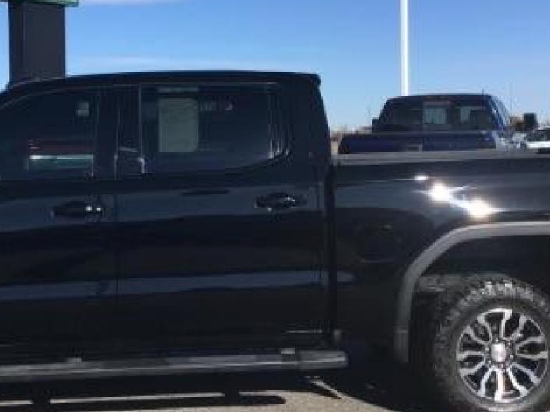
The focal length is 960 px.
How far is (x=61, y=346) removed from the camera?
5014 millimetres

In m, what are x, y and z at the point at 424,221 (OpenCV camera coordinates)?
(0.79, 0.08, 5.28)

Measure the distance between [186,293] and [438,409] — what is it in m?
1.61

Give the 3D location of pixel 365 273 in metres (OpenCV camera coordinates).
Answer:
(0.48, 0.36, 5.26)

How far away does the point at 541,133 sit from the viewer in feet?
82.8

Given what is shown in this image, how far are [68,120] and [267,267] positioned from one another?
1342 mm

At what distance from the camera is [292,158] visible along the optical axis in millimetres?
5292

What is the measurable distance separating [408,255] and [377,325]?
0.42m

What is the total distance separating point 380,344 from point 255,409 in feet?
2.78

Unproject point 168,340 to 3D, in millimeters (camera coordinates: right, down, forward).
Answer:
(-568, 716, 5118)

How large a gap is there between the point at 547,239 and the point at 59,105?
278cm

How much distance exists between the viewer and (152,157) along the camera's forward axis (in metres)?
5.16

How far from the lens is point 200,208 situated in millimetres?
5056

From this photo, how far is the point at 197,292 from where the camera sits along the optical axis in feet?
16.6

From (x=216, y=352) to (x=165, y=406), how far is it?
67cm

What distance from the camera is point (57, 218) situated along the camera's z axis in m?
4.91

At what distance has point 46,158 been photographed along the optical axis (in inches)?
199

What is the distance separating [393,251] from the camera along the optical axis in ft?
17.3
